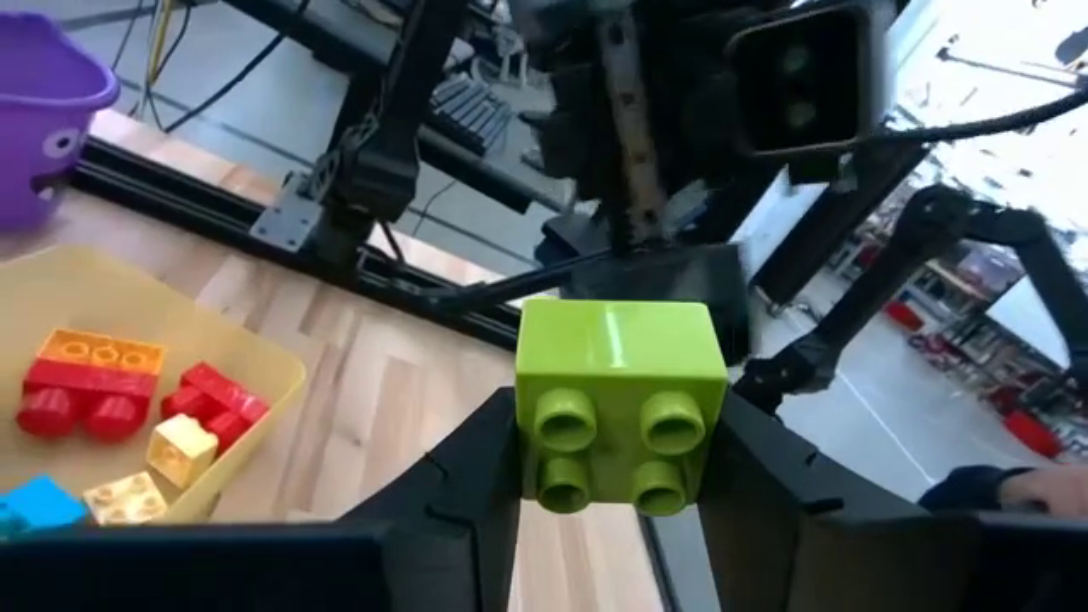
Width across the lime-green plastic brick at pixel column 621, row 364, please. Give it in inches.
Best guess: 1.2 in.
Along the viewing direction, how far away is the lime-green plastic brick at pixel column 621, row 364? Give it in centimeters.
Close to 8.1 cm.
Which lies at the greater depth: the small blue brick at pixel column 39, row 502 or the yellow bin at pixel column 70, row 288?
The yellow bin is more distant.
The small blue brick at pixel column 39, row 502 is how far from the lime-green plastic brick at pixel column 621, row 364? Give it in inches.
About 13.5 in apart.
